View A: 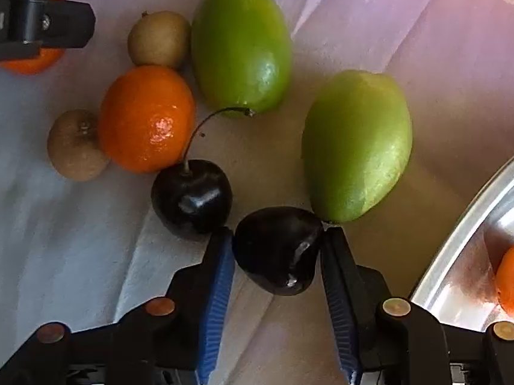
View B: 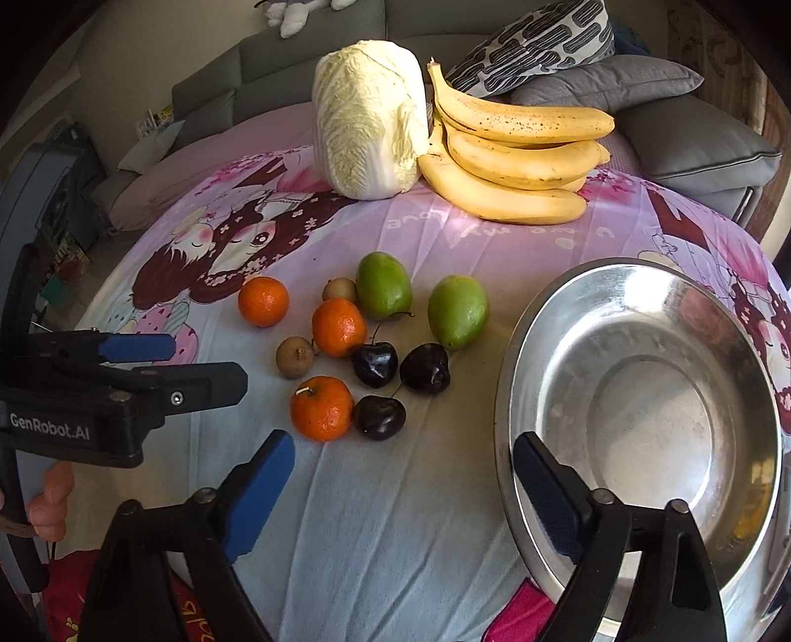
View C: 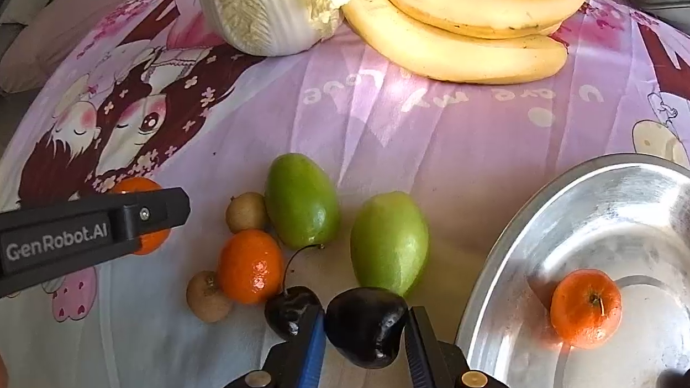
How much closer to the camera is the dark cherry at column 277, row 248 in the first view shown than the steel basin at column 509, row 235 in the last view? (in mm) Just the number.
26
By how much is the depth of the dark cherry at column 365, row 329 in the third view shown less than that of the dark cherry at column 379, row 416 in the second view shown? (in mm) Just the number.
45
